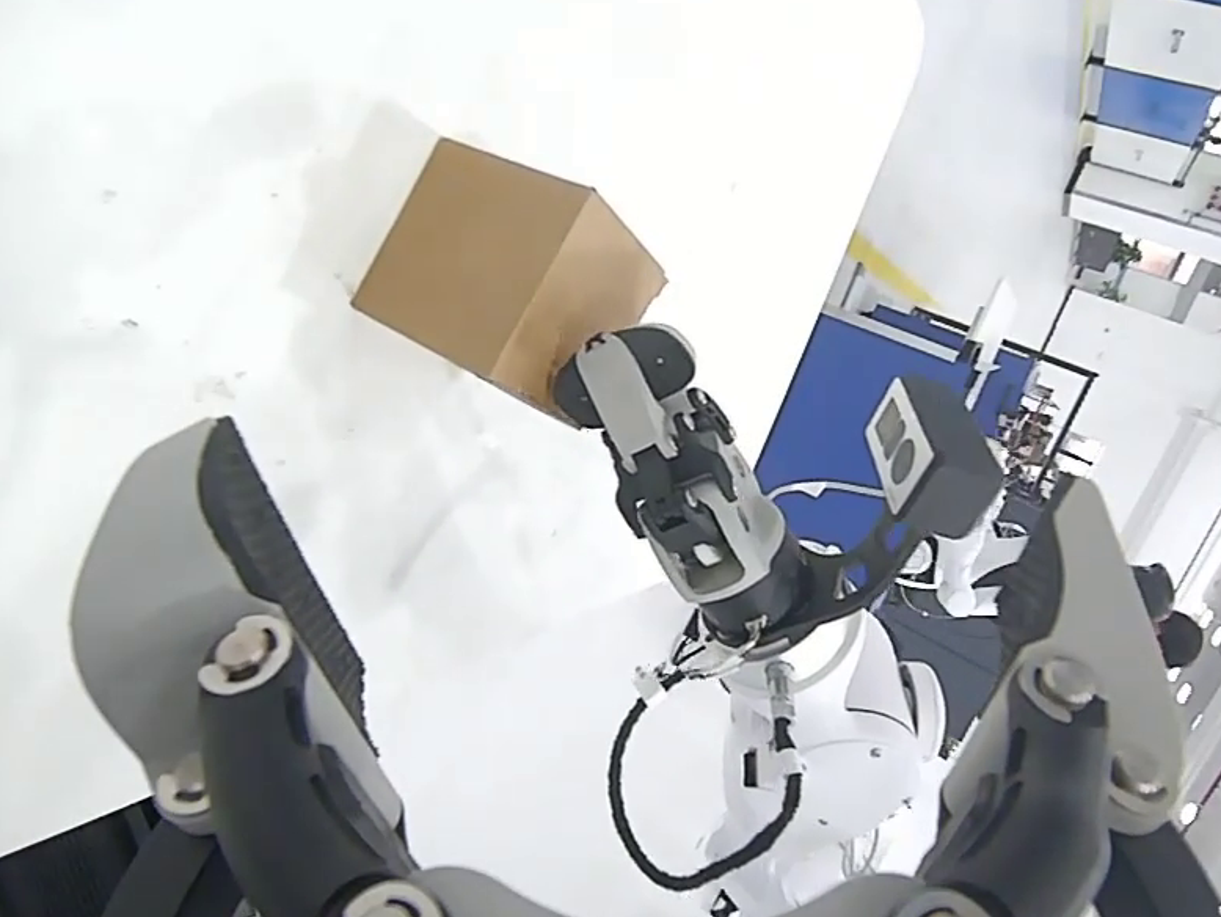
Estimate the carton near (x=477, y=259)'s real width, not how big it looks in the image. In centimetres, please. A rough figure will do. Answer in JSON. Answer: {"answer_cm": 10}
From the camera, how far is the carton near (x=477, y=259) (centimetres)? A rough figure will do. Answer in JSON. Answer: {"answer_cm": 29}
